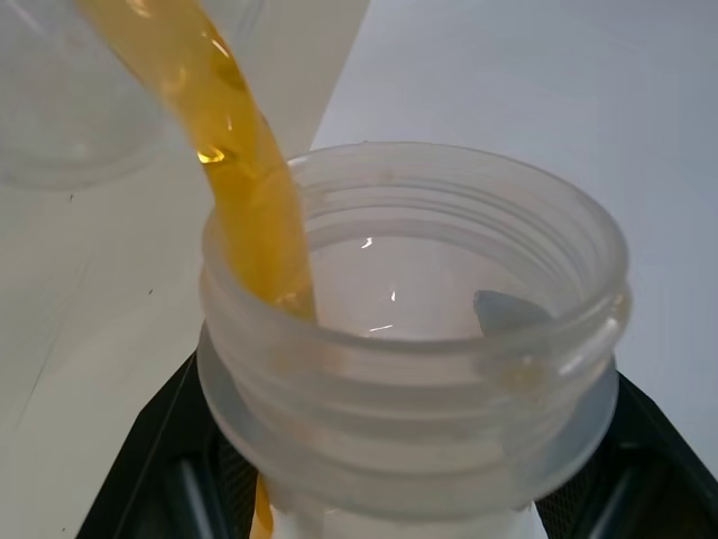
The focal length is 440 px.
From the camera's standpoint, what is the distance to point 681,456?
0.202 ft

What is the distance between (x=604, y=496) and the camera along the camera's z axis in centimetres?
6.4

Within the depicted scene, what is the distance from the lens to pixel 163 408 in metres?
0.065

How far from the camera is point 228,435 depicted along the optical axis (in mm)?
63

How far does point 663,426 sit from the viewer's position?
66 mm
